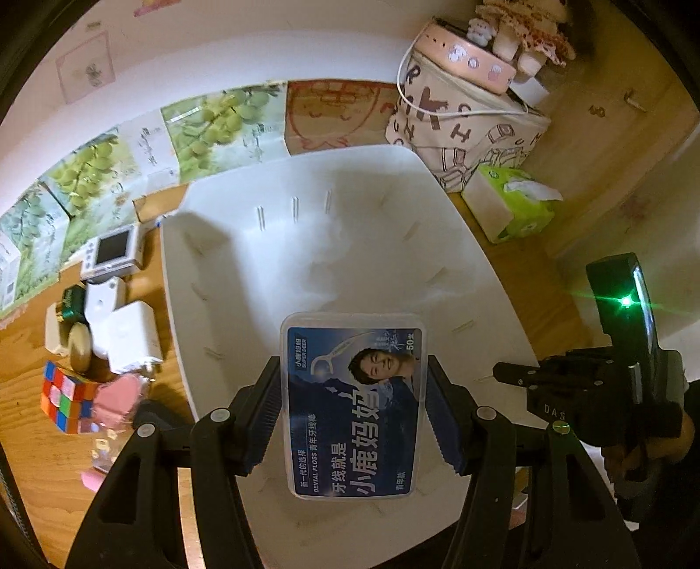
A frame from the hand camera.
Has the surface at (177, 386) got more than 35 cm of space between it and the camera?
No
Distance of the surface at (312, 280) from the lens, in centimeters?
26.7
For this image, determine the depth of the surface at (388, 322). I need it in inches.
4.1
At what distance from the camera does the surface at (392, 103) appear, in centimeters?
34.4
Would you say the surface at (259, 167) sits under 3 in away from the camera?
No
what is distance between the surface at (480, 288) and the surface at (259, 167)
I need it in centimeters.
21.8
